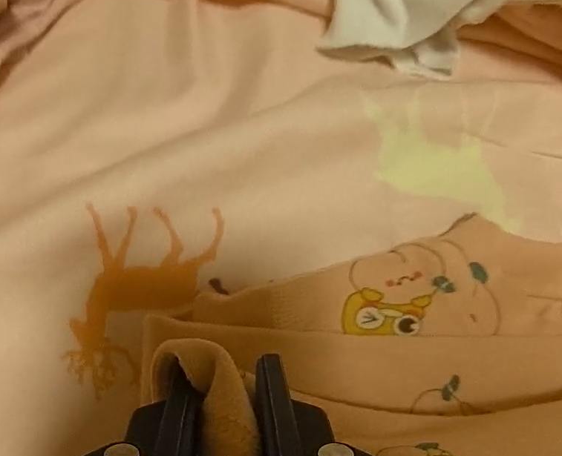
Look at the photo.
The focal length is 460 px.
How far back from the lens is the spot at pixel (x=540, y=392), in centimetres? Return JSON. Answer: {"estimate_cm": 16.3}
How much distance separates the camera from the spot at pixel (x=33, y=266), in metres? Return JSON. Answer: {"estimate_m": 0.162}
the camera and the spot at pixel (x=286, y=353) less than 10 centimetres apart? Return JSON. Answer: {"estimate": false}
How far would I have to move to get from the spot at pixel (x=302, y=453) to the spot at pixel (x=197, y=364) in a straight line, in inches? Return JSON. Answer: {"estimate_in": 1.3}
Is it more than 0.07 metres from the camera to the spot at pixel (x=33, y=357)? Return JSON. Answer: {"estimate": true}
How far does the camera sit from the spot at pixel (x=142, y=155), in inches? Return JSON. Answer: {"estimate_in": 7.0}
